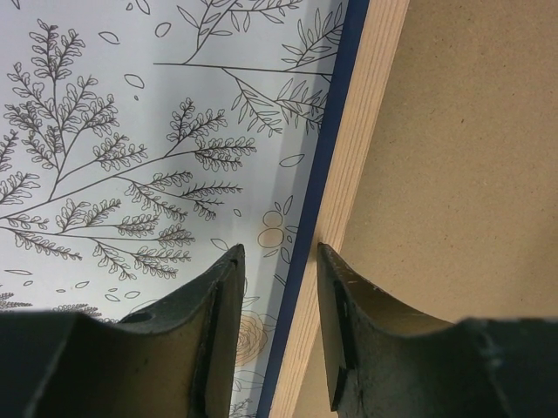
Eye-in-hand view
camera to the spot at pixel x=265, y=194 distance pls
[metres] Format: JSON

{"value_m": 0.155}

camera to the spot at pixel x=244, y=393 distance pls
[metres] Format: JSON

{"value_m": 0.204}

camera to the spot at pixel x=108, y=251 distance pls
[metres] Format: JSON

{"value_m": 0.147}

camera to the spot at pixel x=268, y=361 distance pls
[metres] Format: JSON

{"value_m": 0.198}

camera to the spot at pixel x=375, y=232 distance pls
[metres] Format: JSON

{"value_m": 0.171}

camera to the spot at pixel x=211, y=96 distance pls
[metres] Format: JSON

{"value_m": 0.132}

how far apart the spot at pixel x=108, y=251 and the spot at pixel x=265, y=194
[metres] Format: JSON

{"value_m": 0.072}

